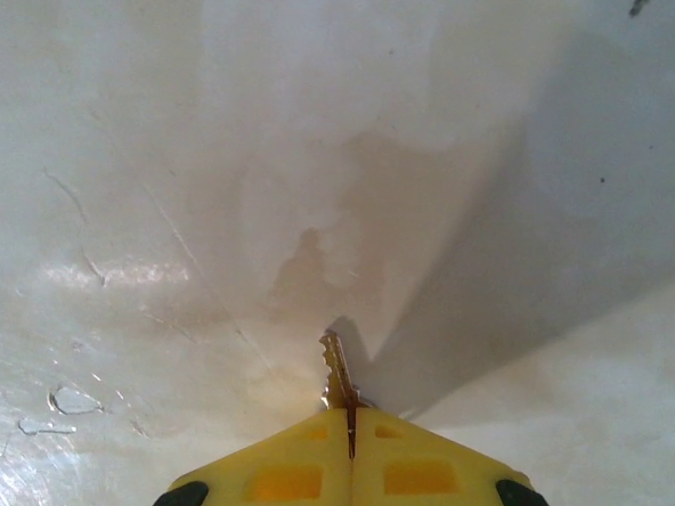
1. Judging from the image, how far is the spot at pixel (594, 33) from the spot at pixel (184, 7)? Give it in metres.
roughly 0.058 metres
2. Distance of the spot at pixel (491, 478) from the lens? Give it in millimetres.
Roughly 63 millimetres.
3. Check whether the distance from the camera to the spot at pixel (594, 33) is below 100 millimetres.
yes
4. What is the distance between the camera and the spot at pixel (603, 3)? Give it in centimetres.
I'd estimate 6.3 centimetres.
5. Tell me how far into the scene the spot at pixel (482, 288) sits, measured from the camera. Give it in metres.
It's roughly 0.082 metres from the lens.
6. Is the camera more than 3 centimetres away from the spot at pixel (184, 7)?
yes
